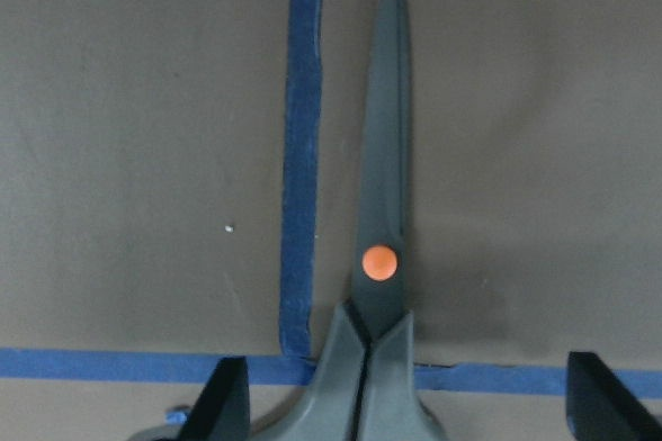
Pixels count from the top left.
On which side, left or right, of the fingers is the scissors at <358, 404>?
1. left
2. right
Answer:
1.
